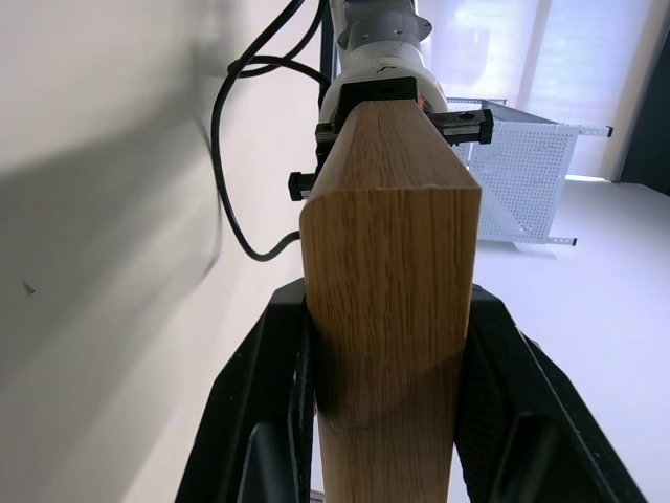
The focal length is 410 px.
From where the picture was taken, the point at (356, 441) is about 0.081 m away.
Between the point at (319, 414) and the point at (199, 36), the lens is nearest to the point at (319, 414).
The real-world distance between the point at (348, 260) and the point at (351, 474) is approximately 0.048 m.
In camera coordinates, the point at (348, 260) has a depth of 0.066 m.
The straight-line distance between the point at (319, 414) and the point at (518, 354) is 0.039 m.
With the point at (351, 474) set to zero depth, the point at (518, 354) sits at -0.020 m.
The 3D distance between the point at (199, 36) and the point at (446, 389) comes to 0.302 m.
